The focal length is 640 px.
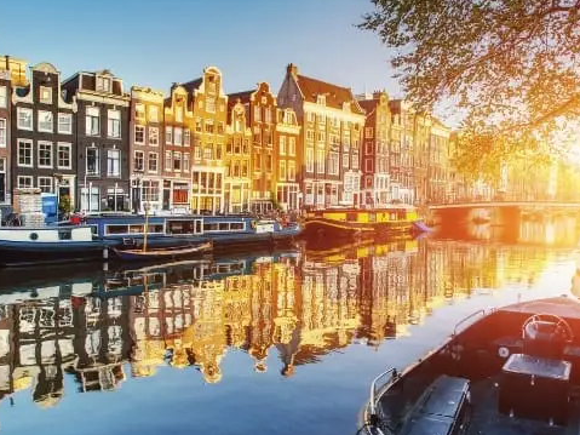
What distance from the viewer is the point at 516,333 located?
15136 mm

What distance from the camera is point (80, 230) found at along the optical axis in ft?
138

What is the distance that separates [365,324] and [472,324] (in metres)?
10.4

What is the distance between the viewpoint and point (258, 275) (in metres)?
38.2

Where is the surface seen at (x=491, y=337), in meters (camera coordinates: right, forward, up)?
(4.82, 15.06, -2.87)

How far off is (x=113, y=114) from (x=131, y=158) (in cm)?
425

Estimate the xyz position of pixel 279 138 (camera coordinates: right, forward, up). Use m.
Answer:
(-1.27, 77.63, 9.39)

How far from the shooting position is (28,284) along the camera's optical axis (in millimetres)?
32907

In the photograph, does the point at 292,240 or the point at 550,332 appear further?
the point at 292,240

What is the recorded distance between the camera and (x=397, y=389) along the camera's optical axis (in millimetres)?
11021

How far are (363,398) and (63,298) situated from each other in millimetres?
18063

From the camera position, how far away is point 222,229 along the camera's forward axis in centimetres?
5231

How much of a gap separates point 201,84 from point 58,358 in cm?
5251

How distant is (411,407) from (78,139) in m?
51.1

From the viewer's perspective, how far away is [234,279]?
36.7m

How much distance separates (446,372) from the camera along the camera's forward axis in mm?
13436

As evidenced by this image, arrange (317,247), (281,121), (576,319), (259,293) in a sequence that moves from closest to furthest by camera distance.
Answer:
(576,319) < (259,293) < (317,247) < (281,121)

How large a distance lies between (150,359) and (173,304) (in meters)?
9.24

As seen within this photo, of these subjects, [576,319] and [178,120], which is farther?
[178,120]

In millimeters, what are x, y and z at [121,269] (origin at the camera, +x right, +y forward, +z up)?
(-10261, 39497, -3207)

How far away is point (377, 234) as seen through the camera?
229ft

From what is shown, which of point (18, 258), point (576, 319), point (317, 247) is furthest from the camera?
point (317, 247)

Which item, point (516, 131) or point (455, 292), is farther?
point (455, 292)
